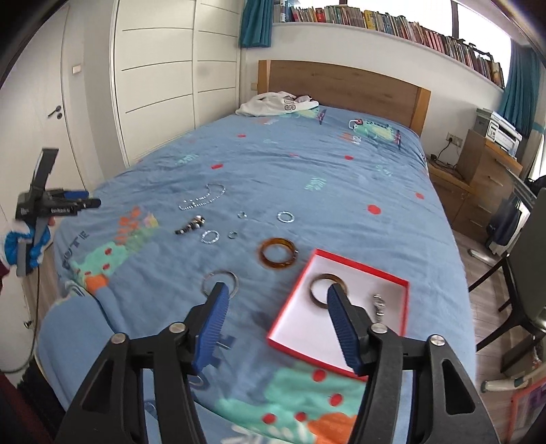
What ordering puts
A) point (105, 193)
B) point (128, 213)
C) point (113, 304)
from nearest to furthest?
point (113, 304) < point (128, 213) < point (105, 193)

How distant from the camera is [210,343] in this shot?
0.248 ft

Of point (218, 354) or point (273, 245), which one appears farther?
point (273, 245)

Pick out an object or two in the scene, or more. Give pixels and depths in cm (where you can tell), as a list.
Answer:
- small silver watch [377, 305]: 34.7 cm
- brown bangle [324, 290]
- amber bangle [278, 254]
- red box [354, 273]: 39.8 cm
- wooden headboard [341, 85]: 142.0 cm

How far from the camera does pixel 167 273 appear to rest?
39.1cm

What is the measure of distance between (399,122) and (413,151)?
500mm

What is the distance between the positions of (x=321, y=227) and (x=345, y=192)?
0.710 ft

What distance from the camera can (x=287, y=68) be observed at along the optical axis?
1.50 metres

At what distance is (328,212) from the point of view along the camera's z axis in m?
0.55

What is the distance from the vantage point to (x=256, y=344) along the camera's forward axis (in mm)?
302

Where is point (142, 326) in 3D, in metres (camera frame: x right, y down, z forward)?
(-0.252, 0.174, 0.303)

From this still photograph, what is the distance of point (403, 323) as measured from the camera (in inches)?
11.36

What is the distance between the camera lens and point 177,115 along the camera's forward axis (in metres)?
1.32

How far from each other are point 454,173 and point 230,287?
186.1 cm

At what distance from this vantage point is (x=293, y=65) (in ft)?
4.82

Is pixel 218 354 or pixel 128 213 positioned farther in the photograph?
pixel 128 213

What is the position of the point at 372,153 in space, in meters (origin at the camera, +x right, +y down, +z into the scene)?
(0.504, -0.422, 0.980)

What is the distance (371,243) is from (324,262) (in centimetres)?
14.5
